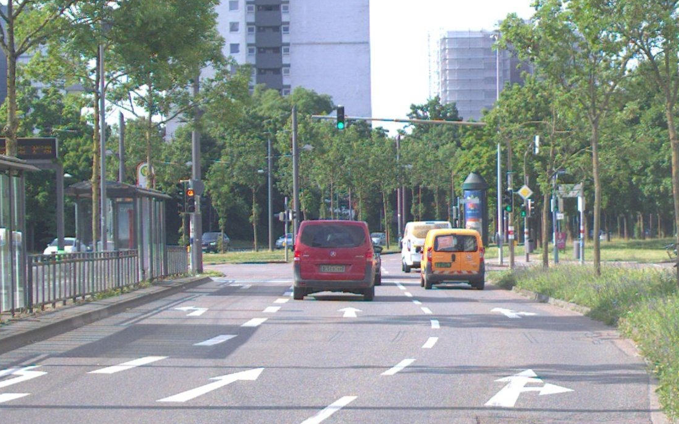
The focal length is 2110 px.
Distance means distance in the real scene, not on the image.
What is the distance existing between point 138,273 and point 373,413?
1208 inches

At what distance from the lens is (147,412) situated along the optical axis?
698 inches

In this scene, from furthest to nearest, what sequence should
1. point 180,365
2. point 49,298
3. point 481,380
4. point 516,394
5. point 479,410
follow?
point 49,298
point 180,365
point 481,380
point 516,394
point 479,410

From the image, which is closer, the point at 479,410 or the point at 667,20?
the point at 479,410

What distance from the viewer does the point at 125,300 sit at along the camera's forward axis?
4104cm

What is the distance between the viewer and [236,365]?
24056 mm

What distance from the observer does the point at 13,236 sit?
3175cm

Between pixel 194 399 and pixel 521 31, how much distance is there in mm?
31727

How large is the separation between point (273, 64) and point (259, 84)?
3.40 ft

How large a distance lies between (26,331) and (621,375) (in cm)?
930

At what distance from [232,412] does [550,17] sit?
33439 mm

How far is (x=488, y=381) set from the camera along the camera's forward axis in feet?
69.5

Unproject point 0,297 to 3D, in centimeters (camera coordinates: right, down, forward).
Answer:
(-486, 122, 3041)

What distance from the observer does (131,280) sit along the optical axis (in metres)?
46.6

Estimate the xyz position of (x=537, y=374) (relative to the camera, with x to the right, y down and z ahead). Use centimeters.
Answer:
(212, 173, 2248)

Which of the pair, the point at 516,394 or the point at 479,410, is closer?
the point at 479,410

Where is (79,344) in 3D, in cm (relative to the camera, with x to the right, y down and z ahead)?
(-342, 173, 2779)

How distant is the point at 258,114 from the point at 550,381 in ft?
141

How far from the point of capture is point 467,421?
17.1 meters

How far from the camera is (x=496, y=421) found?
1731 centimetres

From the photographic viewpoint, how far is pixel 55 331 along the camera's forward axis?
98.6ft

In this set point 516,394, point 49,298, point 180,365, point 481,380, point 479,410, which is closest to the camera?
point 479,410

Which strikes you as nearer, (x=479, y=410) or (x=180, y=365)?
(x=479, y=410)
